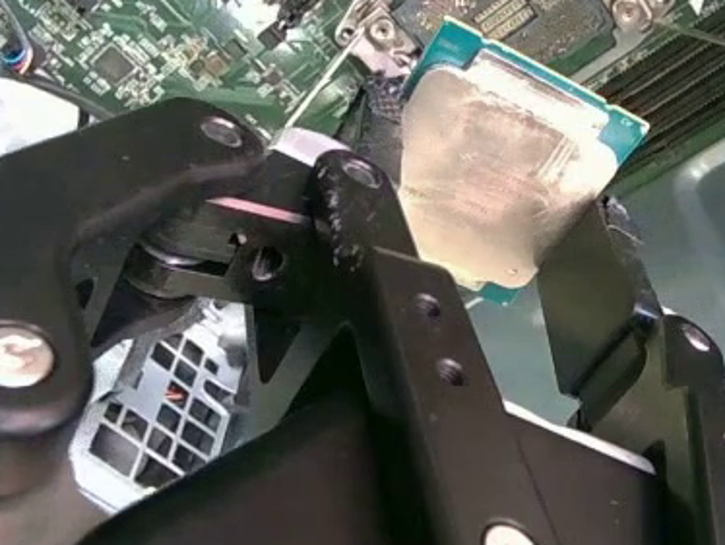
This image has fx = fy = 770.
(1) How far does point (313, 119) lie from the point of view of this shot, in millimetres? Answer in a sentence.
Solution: In this image, the depth of point (313, 119) is roughly 289 millimetres.
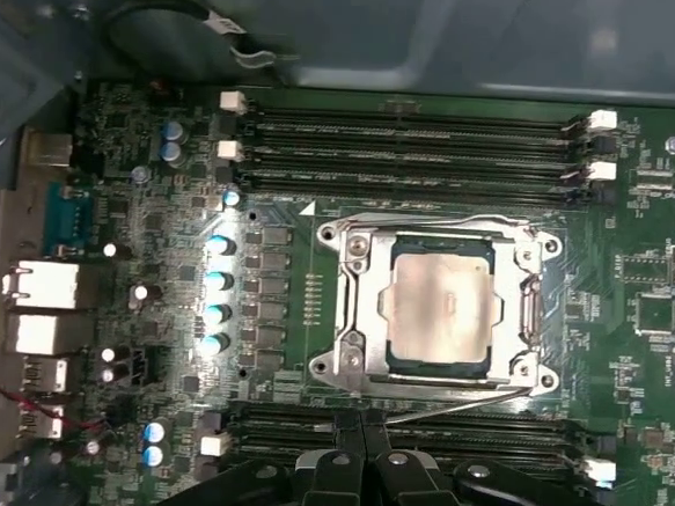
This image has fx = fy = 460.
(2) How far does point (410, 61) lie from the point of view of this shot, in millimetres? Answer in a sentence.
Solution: In this image, the depth of point (410, 61) is roughly 179 millimetres.
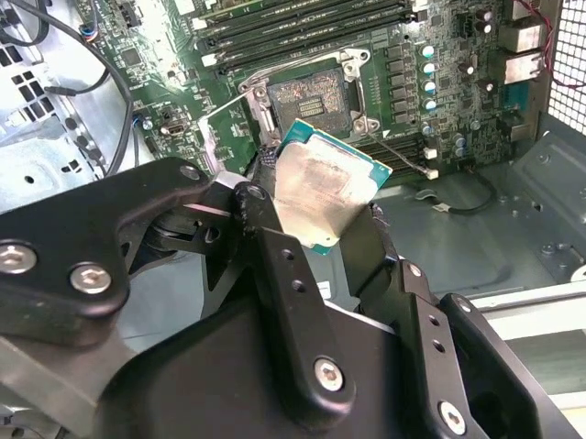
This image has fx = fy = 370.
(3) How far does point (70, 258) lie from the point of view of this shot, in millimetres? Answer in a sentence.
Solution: In this image, the depth of point (70, 258) is roughly 63 millimetres.
